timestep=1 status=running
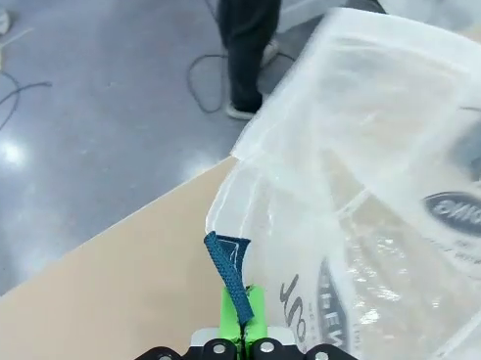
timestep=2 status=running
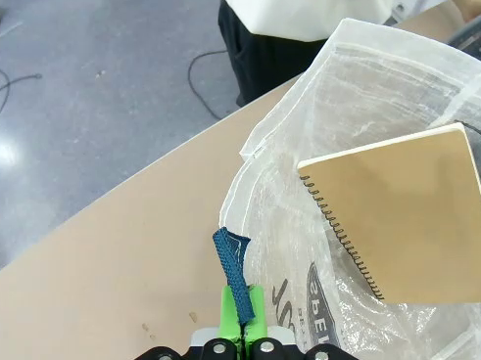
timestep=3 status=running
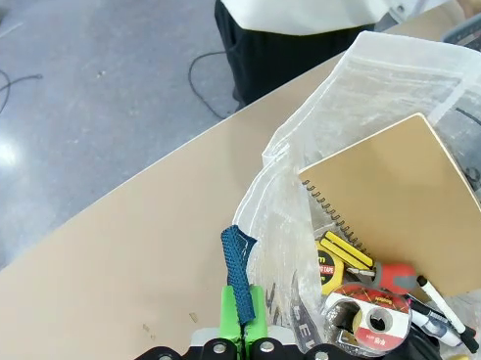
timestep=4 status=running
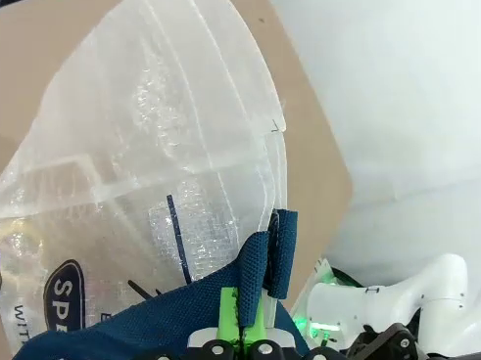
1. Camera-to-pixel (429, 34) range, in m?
0.83
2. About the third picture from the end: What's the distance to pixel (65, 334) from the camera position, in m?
0.38
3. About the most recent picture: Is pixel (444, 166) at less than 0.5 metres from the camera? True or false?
false
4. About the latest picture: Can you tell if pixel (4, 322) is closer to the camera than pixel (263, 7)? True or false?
true
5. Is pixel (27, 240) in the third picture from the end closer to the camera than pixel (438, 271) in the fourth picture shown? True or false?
false
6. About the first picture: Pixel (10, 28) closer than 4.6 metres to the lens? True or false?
true
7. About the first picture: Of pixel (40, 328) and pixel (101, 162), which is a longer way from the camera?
pixel (101, 162)
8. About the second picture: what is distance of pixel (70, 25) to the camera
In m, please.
1.83
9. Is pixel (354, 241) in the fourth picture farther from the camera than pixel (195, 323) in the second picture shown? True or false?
true
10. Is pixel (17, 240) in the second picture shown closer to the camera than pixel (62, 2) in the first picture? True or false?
true
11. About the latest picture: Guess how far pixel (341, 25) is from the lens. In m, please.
0.97
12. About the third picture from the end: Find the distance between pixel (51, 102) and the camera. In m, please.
1.63
